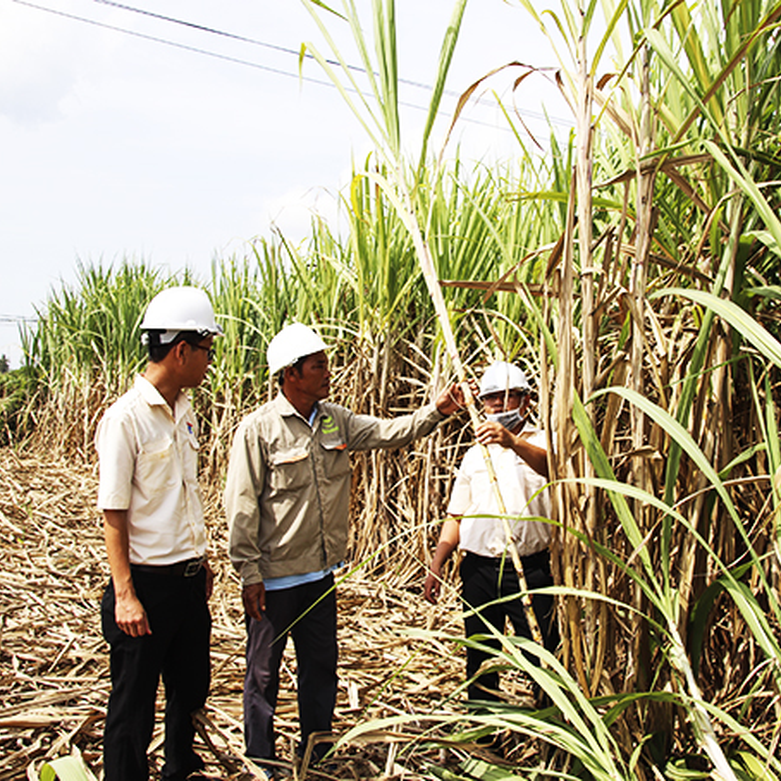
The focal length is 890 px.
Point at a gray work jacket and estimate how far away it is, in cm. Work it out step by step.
Pixel: (300, 484)
Opposite edges: (233, 565), (425, 406)
Span in the image = sqrt((425 - 233)^2 + (565 - 406)^2) = 249 px
Actual span ≈ 103.5 cm
Depth = focal length * actual span / span in the image = 890 * 103.5 / 249 = 369.9 cm
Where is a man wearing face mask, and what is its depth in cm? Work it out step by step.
Pixel: (489, 534)
Opposite edges: (489, 699), (510, 365)
Span in the image = sqrt((510 - 489)^2 + (699 - 365)^2) = 335 px
Actual span ≈ 140.6 cm
Depth = focal length * actual span / span in the image = 890 * 140.6 / 335 = 373.5 cm
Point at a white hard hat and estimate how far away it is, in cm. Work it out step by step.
Pixel: (181, 313)
Opposite edges: (143, 315), (212, 313)
Span in the image = sqrt((212 - 143)^2 + (315 - 313)^2) = 69 px
Actual span ≈ 25.2 cm
Depth = focal length * actual span / span in the image = 890 * 25.2 / 69 = 325.0 cm
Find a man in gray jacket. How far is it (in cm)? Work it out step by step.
Pixel: (298, 530)
Opposite edges: (267, 768), (322, 341)
Span in the image = sqrt((322 - 267)^2 + (768 - 341)^2) = 431 px
Actual span ≈ 177.4 cm
Depth = focal length * actual span / span in the image = 890 * 177.4 / 431 = 366.3 cm
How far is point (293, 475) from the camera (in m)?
3.706
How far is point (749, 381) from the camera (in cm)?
250.9
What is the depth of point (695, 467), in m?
2.338
